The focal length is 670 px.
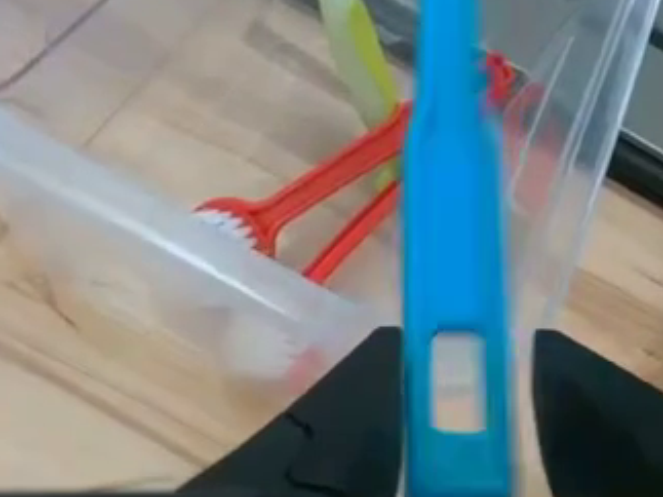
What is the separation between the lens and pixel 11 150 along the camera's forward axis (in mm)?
148

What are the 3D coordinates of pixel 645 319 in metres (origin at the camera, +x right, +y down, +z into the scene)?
(0.176, 0.040, 0.358)

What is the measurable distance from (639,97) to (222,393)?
67.60 inches

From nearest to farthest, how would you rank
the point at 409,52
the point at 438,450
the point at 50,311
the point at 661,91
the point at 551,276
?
the point at 438,450 < the point at 551,276 < the point at 50,311 < the point at 409,52 < the point at 661,91

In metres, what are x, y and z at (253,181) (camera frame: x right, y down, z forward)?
(-0.039, -0.034, 0.348)

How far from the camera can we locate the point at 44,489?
0.27m

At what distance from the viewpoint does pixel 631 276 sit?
0.37 meters

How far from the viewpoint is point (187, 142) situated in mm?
355

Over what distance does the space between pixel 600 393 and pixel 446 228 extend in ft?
0.12

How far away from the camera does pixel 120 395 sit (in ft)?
0.97

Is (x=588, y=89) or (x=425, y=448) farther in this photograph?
(x=588, y=89)

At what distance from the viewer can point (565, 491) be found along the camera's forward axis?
0.09m

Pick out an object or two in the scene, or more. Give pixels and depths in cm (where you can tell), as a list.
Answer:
- yellow-green brush (343, 23): 28.6 cm
- blue brush (450, 177): 11.1 cm
- red brush (323, 183)

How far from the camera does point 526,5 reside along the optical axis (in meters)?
0.33

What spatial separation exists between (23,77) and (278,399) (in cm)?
21.1

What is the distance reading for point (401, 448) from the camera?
0.307ft

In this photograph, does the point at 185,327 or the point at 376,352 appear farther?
the point at 185,327

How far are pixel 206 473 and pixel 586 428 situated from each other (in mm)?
45
